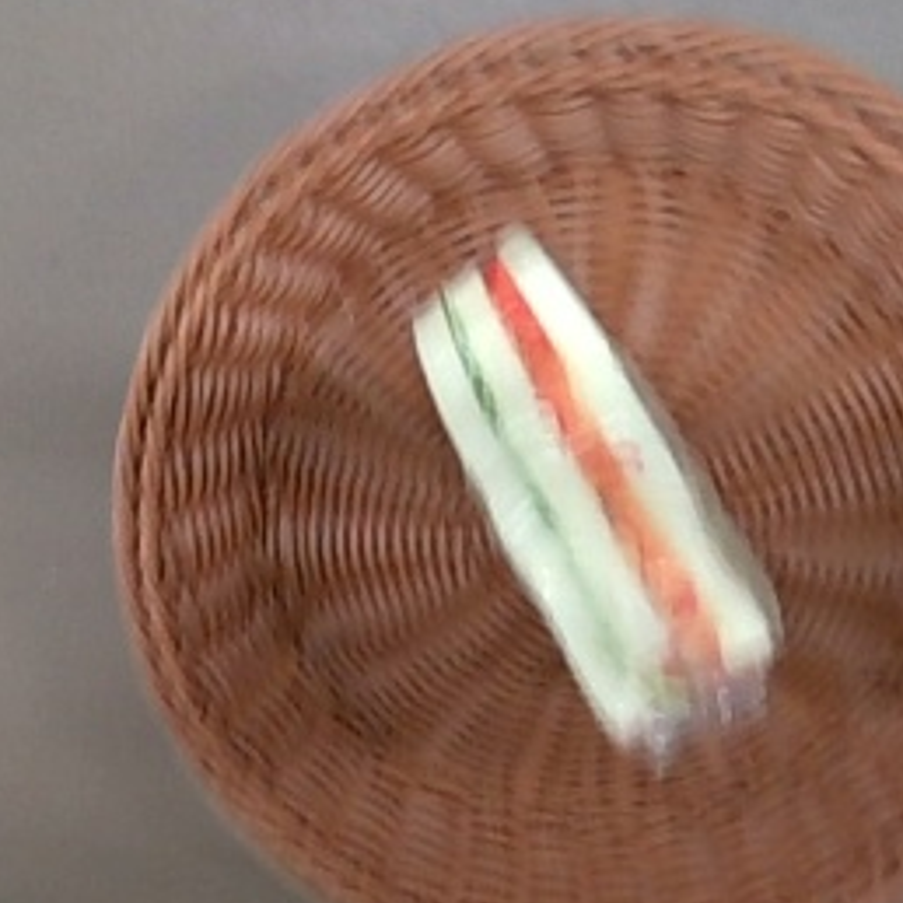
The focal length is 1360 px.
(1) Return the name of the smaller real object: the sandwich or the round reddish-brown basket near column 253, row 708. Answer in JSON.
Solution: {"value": "sandwich"}
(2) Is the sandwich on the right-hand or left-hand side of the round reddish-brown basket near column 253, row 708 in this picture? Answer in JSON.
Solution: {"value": "right"}
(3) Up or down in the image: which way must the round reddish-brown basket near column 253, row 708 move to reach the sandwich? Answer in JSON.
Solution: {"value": "up"}
